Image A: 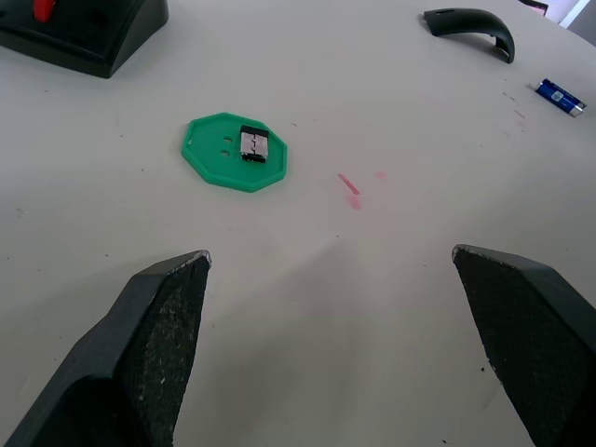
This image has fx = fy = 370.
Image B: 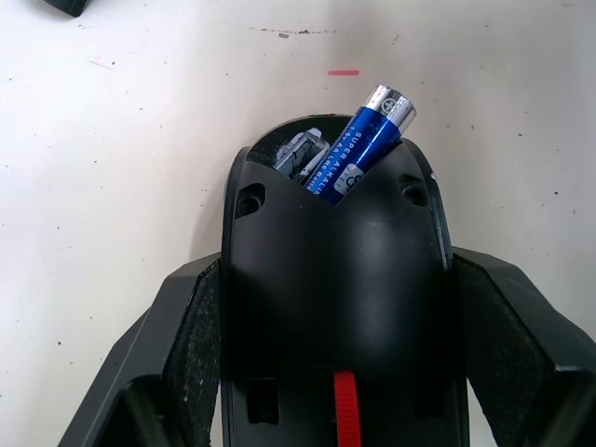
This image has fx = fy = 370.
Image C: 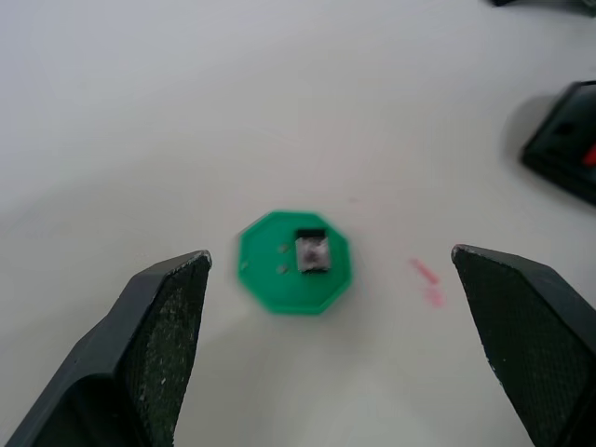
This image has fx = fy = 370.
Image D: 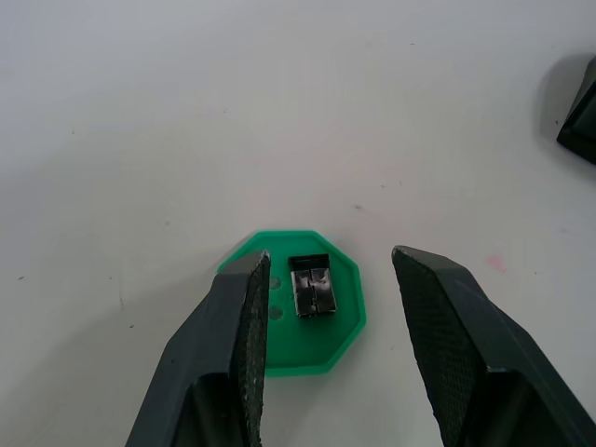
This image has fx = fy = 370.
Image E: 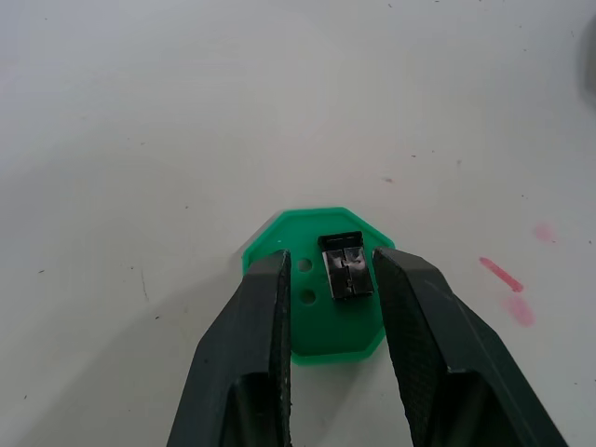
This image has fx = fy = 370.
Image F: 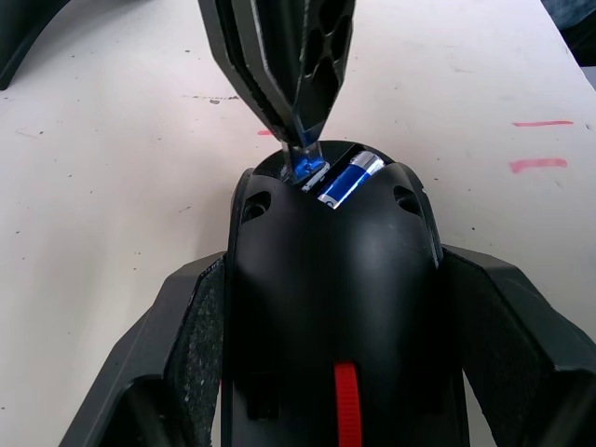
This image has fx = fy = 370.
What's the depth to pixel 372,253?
The depth is 87mm.

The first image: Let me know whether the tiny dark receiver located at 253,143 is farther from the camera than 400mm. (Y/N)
N.

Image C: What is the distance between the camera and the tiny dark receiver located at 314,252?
Looks like 148mm.

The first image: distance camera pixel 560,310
That's 64mm.

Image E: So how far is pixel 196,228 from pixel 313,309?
Straight line: 46mm.

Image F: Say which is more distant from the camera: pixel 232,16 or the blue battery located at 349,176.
I'd go with the blue battery located at 349,176.

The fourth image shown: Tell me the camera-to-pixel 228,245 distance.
Roughly 125mm.

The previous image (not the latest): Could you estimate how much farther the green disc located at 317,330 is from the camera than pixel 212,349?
36mm farther.

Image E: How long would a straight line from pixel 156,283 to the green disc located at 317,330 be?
Just about 50mm.

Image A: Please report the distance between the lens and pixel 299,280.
Approximately 130mm.

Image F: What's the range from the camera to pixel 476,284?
Roughly 75mm.

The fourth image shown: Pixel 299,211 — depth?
It's roughly 134mm from the lens.

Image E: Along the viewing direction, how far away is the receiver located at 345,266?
106mm or so.

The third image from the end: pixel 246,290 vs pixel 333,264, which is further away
Pixel 333,264 is further.

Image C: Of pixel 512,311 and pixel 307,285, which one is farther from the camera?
I think pixel 307,285.

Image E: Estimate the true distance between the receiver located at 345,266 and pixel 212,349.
Roughly 51mm.

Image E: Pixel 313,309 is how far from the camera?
It's 103mm away.

